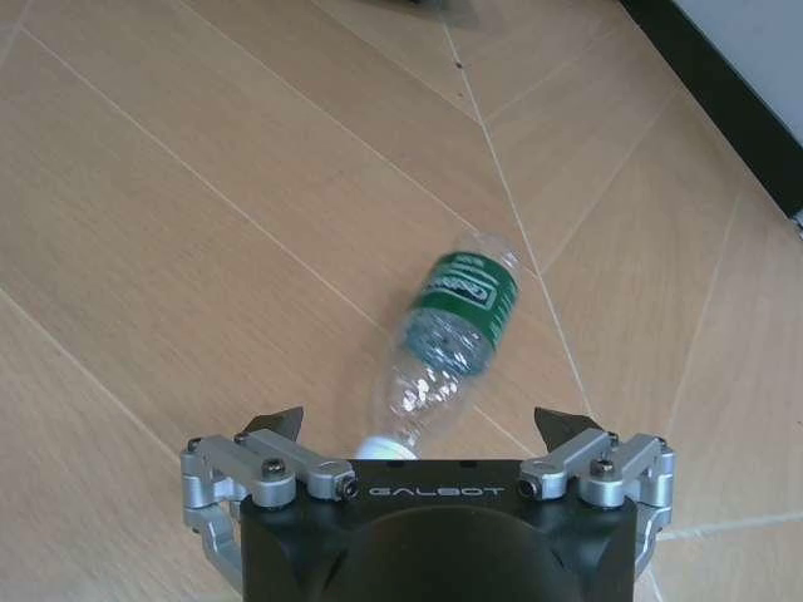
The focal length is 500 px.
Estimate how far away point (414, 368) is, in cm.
26.9
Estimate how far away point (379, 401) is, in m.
0.278
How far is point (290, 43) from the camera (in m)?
0.483
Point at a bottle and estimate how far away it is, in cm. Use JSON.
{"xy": [447, 337], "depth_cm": 27.3}
